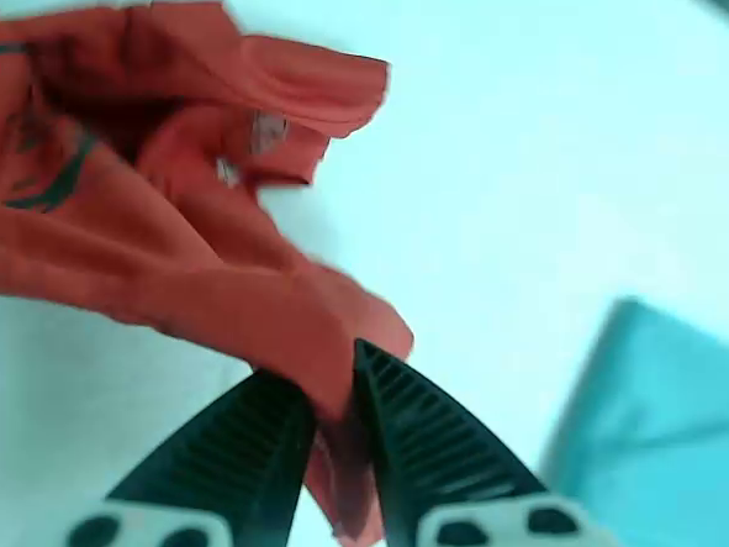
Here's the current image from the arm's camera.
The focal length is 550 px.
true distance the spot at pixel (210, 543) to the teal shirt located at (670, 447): 10.4 inches
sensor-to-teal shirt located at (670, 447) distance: 10.6 inches
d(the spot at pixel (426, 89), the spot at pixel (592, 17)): 3.9 inches
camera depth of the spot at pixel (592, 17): 11.7 inches
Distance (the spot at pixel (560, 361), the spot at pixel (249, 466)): 9.2 inches
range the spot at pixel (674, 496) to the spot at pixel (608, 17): 9.8 inches
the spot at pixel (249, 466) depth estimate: 3.6 inches
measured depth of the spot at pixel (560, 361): 11.4 inches
